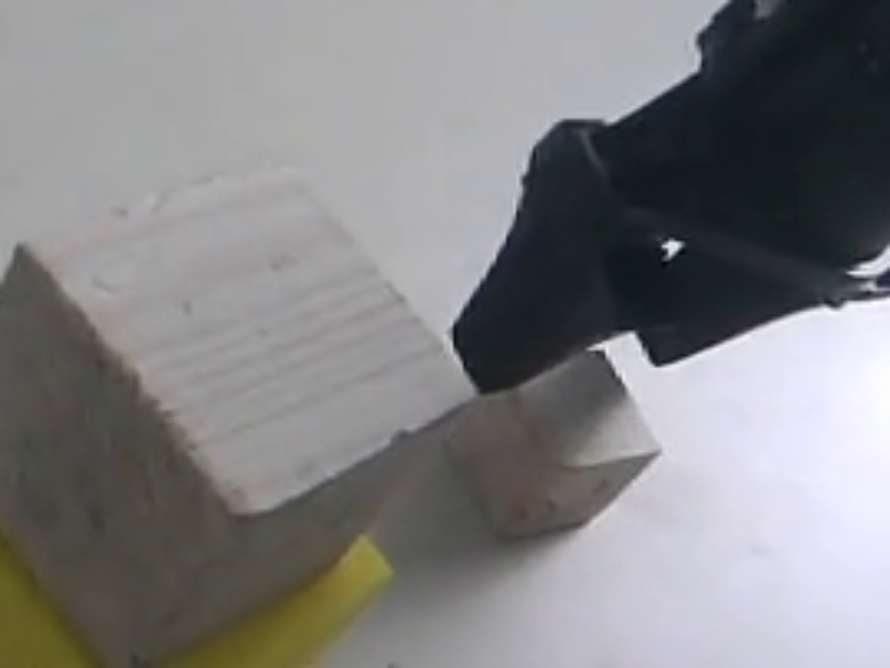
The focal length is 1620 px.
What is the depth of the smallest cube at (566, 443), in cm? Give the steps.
True size ~ 5.2 cm
Opposite edges: (474, 493), (634, 407)
Size in the image = sqrt((634 - 474)**2 + (493 - 407)**2) = 182 px
Distance = focal length * true size / size in the image = 1620 * 5.2 / 182 = 46.3 cm
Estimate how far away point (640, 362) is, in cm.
55.0
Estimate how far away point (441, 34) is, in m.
0.597
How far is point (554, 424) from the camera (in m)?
0.455
